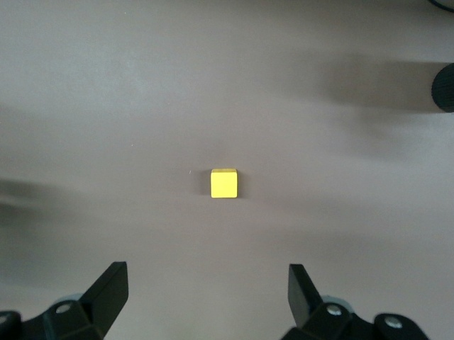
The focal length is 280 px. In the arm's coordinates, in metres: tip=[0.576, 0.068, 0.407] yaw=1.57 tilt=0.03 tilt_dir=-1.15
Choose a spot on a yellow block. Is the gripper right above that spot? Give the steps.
Yellow block: at (223, 184)
Spot straight below the gripper: (225, 178)
Offset right in the image: about -0.004 m
Offset up in the image: about -0.012 m
Image right, in the arm's axes = (cos(yaw), sin(yaw)) = (cos(1.57), sin(1.57)) = (0.001, 1.000)
Image up, in the arm's axes = (-sin(yaw), cos(yaw)) = (-1.000, 0.001)
Move = offset right * image right + offset up * image up = -0.004 * (0.001, 1.000) + (-0.012) * (-1.000, 0.001) = (0.012, -0.004) m
New position = tip + move = (0.576, 0.068) + (0.012, -0.004) = (0.588, 0.064) m
Distance to move = sqrt(0.012^2 + (-0.004)^2) = 0.013 m
Lined up (within 0.02 m)? 0.013 < 0.02, so yes
